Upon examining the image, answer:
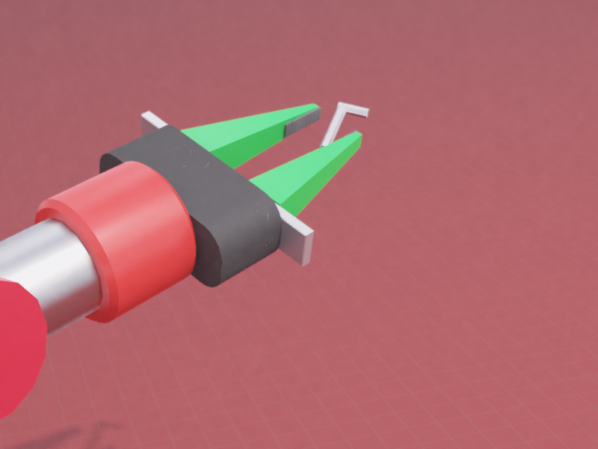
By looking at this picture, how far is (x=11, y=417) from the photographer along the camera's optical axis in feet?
3.217

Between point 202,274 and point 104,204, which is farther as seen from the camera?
point 202,274

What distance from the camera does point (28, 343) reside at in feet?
1.538

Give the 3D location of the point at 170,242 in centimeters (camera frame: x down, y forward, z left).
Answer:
(0.8, 50.9, 6.0)

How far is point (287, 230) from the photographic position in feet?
1.757

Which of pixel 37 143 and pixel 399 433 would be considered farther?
pixel 37 143

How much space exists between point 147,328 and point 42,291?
2.229 ft

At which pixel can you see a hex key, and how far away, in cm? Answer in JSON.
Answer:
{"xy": [338, 118], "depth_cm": 61.7}

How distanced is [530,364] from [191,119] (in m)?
1.077

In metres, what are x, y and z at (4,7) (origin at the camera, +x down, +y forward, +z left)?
(-0.668, 3.368, 0.907)

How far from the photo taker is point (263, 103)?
81.98 inches

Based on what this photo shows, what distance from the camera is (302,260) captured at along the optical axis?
53.7 cm

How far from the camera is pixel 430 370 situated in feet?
3.414

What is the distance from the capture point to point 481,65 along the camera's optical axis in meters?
2.354

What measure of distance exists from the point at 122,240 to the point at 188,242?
0.119 ft

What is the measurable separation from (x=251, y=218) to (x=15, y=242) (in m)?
0.111

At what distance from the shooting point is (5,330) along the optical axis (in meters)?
0.457
